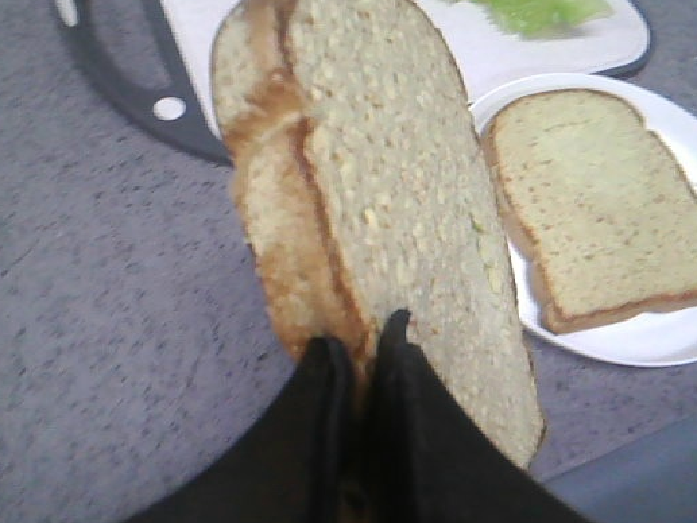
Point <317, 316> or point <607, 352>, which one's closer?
Point <317, 316>.
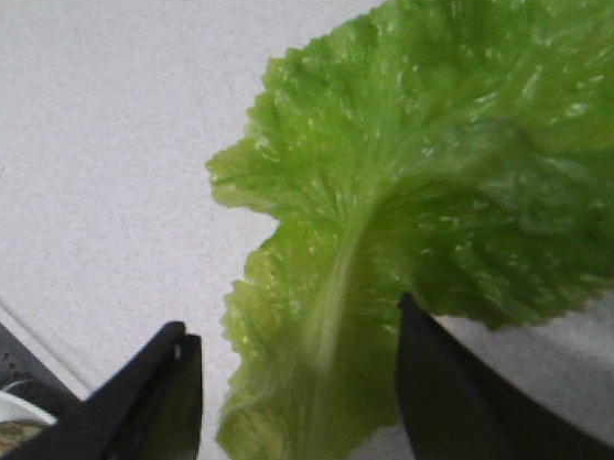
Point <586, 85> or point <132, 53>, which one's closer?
Point <586, 85>.
